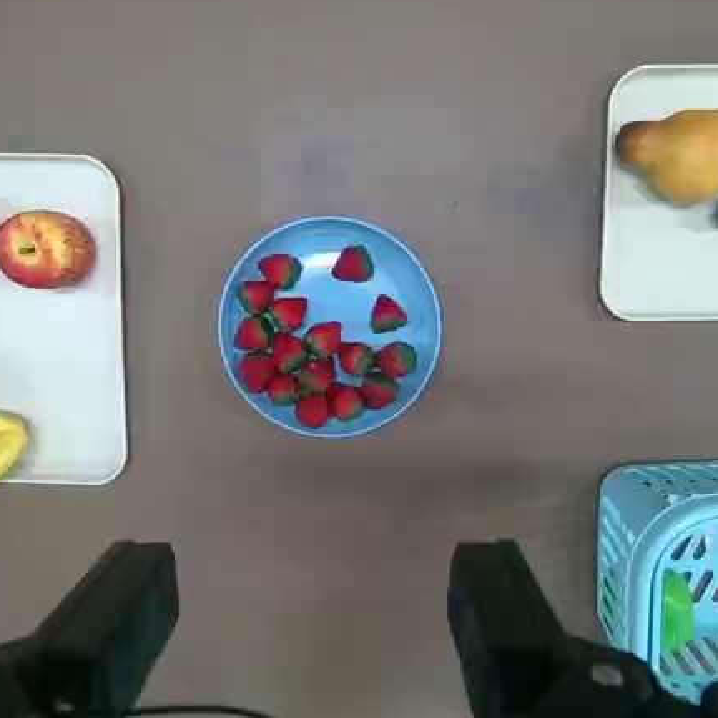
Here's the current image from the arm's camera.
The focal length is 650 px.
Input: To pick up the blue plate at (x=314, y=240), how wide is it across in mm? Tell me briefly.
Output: I'd say 199 mm.
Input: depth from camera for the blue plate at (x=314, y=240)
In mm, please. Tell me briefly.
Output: Looks like 574 mm.
